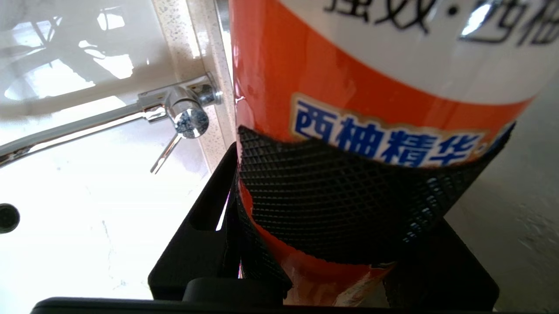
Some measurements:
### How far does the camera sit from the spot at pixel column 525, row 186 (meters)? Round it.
0.30

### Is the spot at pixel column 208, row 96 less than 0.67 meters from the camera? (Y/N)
Y

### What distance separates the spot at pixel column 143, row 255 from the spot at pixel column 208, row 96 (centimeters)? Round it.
43

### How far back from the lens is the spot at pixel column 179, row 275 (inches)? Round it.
3

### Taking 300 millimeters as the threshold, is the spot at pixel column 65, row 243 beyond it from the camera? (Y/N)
Y

